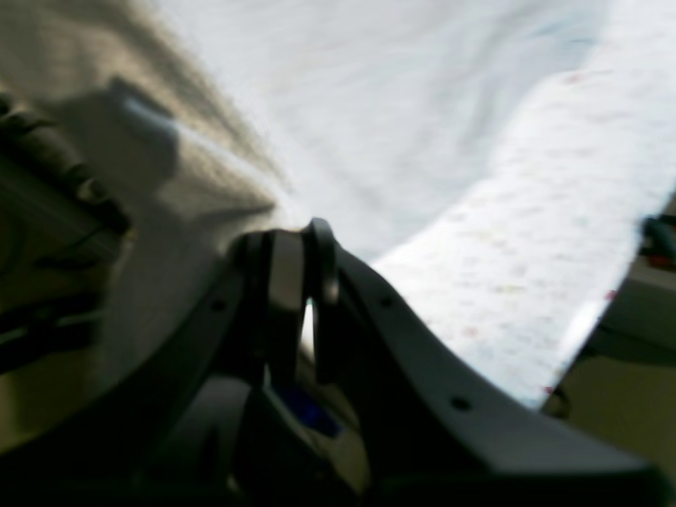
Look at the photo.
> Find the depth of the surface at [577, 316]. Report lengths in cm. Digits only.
54
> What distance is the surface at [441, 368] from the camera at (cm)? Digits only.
7
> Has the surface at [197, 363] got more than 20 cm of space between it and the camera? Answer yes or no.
No.
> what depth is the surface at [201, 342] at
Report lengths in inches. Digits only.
3
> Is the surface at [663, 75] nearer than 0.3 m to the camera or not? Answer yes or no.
No.
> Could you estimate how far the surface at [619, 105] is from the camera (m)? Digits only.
0.44
